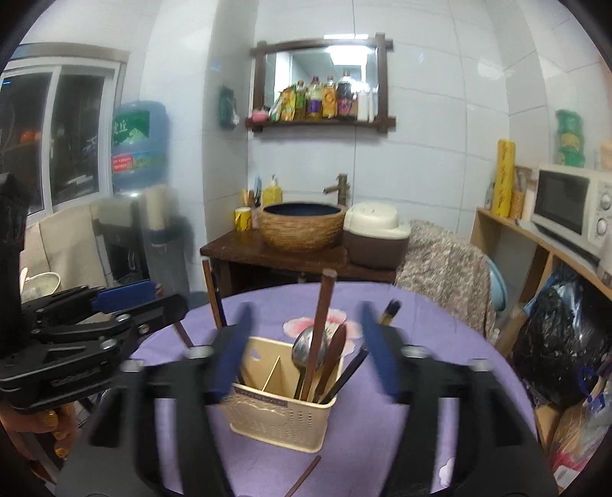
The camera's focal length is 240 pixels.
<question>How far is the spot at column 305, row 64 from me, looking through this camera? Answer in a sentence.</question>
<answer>The spot at column 305, row 64 has a depth from the camera of 99 cm.</answer>
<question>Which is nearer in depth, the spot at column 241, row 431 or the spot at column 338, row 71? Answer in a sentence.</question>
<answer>Of the spot at column 241, row 431 and the spot at column 338, row 71, the shallower in depth is the spot at column 241, row 431.</answer>
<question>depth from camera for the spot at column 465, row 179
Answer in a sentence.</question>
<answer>The range from the camera to the spot at column 465, row 179 is 98 cm.</answer>
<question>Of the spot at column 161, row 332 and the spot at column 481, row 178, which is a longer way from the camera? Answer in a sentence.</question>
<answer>Depth comparison of the spot at column 161, row 332 and the spot at column 481, row 178: the farther is the spot at column 481, row 178.</answer>
